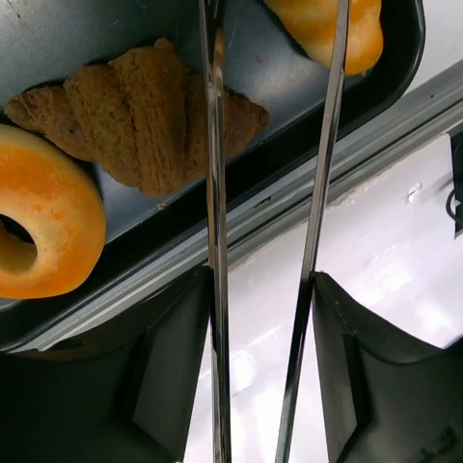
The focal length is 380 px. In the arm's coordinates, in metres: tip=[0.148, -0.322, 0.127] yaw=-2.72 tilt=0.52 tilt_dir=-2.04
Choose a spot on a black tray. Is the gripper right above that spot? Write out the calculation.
Black tray: at (25, 43)
Going straight down, the gripper lands at: (193, 175)
Gap right in the image: about -0.069 m
Gap up in the image: about 0.076 m
Image right, in the arm's axes = (cos(yaw), sin(yaw)) = (cos(-2.72), sin(-2.72)) = (-0.912, -0.409)
Image up, in the arm's axes = (-sin(yaw), cos(yaw)) = (0.409, -0.912)
Move = gap right * image right + gap up * image up = -0.069 * (-0.912, -0.409) + 0.076 * (0.409, -0.912) = (0.094, -0.041) m
Target = tip + move = (0.148, -0.322) + (0.094, -0.041) = (0.242, -0.363) m
Length of the move = sqrt(0.094^2 + (-0.041)^2) = 0.103 m
Lined up (within 0.02 m)? 0.103 >= 0.02, so no
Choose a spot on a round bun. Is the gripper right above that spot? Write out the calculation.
Round bun: at (22, 180)
Going straight down, the gripper lands at: (193, 175)
Gap right in the image: about -0.083 m
Gap up in the image: about 0.024 m
Image right, in the arm's axes = (cos(yaw), sin(yaw)) = (cos(-2.72), sin(-2.72)) = (-0.912, -0.409)
Image up, in the arm's axes = (-sin(yaw), cos(yaw)) = (0.409, -0.912)
Move = gap right * image right + gap up * image up = -0.083 * (-0.912, -0.409) + 0.024 * (0.409, -0.912) = (0.086, 0.012) m
Target = tip + move = (0.148, -0.322) + (0.086, 0.012) = (0.234, -0.310) m
Length of the move = sqrt(0.086^2 + 0.012^2) = 0.087 m
Lined up (within 0.02 m)? 0.087 >= 0.02, so no
